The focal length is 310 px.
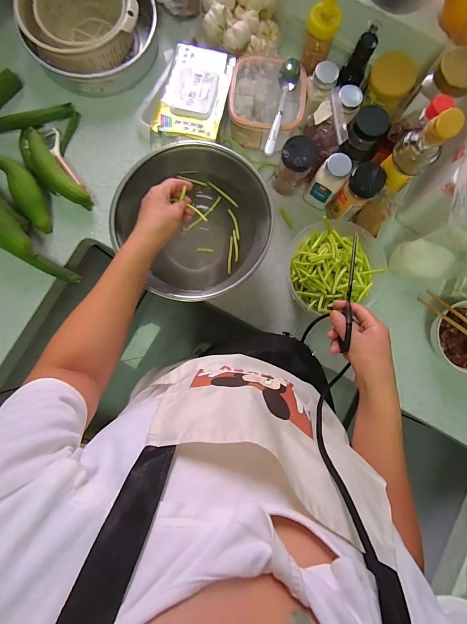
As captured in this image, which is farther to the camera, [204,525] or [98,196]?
[98,196]

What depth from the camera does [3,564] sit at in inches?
5.63

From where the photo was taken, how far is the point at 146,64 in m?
0.612

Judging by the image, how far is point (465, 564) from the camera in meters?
0.583

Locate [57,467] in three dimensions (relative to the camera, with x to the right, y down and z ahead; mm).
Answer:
(-103, 90, 186)

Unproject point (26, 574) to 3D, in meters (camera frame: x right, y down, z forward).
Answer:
(-0.092, 0.117, 0.144)

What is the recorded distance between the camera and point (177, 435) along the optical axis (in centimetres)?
23.0

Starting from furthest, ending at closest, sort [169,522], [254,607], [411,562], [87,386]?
[87,386]
[411,562]
[169,522]
[254,607]

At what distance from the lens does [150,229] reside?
1.344ft

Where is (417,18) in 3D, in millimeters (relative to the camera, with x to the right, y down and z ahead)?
(336, -539, 545)

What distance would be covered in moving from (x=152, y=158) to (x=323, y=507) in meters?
0.506

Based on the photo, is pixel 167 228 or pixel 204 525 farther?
pixel 167 228

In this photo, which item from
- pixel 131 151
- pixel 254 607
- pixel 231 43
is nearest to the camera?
pixel 254 607

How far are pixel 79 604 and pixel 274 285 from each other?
1.712 ft

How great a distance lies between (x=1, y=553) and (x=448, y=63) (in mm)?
707

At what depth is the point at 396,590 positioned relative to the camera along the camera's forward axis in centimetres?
19.7

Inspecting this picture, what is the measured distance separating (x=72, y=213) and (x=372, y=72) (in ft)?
1.973

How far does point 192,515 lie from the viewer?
18.9 centimetres

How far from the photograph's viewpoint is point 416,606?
0.201 metres

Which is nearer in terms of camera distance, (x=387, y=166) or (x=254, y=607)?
(x=254, y=607)

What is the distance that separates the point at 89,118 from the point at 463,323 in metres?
0.823

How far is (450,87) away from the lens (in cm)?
44.9

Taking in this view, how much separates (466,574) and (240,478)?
2.108 ft
